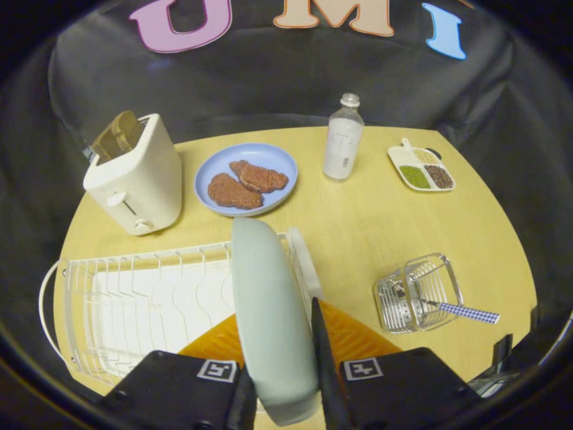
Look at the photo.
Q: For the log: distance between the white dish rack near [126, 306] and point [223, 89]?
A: They're about 69.8 cm apart.
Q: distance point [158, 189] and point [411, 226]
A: My estimate is 44.5 cm.
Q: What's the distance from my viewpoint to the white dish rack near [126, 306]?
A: I'd say 26.6 cm.
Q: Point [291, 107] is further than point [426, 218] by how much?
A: It's 26.8 cm farther away.
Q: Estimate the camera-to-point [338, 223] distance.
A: Around 37.7 cm.
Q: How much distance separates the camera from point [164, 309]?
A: About 26.8 cm from the camera.
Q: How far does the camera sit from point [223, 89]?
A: Looks like 56.6 cm.
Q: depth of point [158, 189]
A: 29.5 cm or so.
